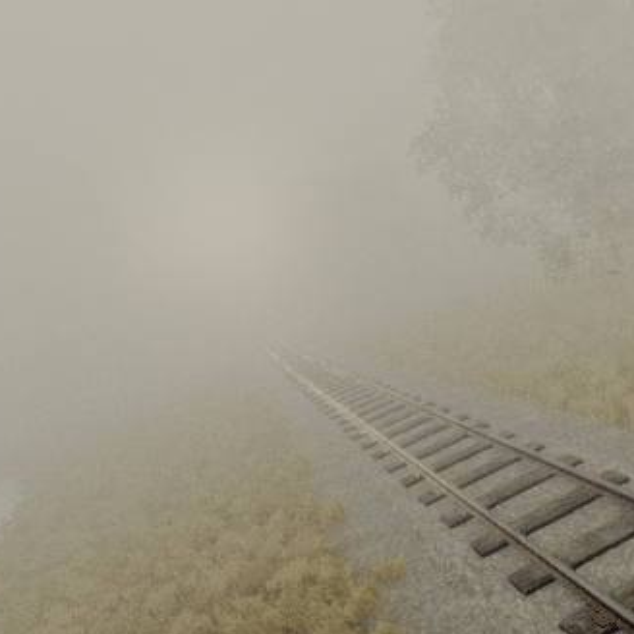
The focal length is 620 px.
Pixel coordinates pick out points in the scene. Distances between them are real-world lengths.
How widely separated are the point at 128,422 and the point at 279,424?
2840cm

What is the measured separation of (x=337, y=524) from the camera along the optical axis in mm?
12344

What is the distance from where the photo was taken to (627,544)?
7400 millimetres

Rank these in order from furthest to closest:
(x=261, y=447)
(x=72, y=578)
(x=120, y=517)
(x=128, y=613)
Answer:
(x=261, y=447), (x=120, y=517), (x=72, y=578), (x=128, y=613)

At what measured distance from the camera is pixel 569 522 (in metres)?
8.43

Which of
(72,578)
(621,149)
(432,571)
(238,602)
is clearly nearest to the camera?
(432,571)

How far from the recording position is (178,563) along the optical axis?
1369 cm

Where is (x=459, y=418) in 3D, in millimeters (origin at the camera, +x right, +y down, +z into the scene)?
(3505, 2442, 14949)

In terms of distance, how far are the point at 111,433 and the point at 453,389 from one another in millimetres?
31026

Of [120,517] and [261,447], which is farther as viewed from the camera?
[261,447]

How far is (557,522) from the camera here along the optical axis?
28.1 ft

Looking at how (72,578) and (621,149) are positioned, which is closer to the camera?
(72,578)

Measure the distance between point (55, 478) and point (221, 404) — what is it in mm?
9420

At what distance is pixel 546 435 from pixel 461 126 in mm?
22851

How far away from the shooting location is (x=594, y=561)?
7364 millimetres

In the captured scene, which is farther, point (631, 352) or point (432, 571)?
point (631, 352)

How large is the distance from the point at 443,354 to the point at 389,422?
917 centimetres

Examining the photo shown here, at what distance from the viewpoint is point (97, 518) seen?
2035 centimetres

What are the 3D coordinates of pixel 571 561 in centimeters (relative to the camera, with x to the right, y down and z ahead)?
(311, 296, 745)

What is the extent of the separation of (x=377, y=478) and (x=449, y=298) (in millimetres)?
34022
